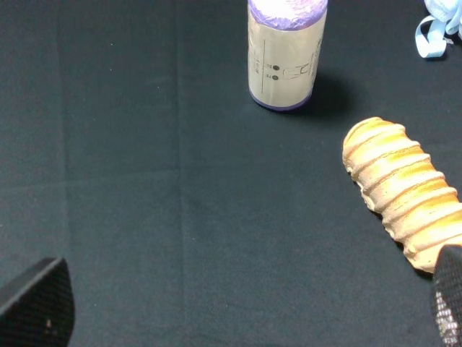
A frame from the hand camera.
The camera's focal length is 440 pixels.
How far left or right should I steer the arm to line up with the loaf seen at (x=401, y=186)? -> Looks like 12.9 cm right.
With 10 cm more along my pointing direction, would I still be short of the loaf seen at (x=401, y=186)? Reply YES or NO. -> YES
